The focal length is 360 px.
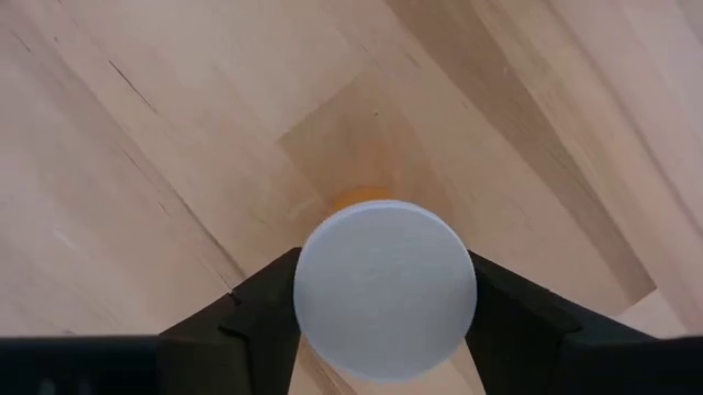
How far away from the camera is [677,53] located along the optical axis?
0.140 meters

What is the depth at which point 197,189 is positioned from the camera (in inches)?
5.83

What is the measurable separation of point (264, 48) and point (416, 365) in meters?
0.124

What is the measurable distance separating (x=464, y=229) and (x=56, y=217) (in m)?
0.173

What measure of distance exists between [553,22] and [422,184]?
81mm

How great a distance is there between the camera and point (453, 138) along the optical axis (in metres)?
0.145

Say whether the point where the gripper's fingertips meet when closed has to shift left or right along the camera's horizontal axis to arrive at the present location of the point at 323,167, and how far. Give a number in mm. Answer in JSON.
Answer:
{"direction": "left", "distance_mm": 21}

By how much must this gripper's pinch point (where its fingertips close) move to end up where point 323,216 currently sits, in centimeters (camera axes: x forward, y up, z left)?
(4.0, 1.1, 2.1)

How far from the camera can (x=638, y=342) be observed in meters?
0.045

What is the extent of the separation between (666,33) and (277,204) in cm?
16.9

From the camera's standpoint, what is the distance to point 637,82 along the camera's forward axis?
5.59 inches

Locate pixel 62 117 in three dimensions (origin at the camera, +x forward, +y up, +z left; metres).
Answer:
(0.144, 0.033, 0.117)

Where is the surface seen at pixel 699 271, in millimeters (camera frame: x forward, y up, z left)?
(154, -32, -152)

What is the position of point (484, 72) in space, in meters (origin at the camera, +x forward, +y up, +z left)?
(0.141, 0.050, -0.054)

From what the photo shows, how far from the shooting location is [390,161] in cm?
14.6

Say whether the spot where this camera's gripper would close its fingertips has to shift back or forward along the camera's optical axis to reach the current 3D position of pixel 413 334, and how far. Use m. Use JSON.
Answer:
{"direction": "back", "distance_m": 0.022}

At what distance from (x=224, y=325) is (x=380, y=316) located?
0.040 metres

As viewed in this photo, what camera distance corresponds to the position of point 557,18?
0.138m

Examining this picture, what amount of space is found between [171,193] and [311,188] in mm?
59

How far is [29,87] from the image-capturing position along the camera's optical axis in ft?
0.467

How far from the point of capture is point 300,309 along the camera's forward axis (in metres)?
0.086

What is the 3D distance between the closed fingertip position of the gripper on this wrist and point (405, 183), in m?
0.048
